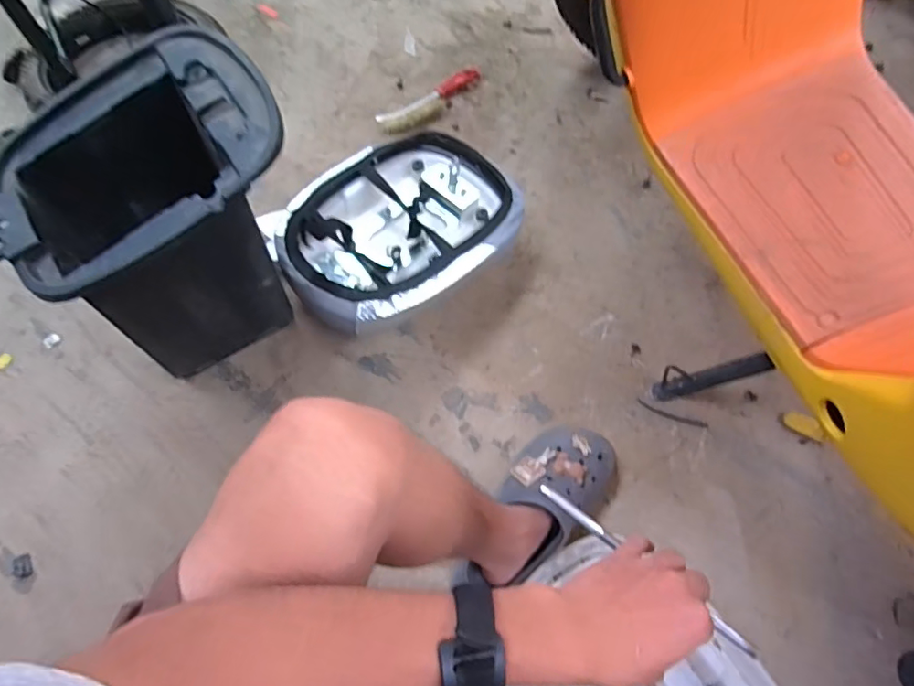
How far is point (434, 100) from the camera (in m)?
1.027
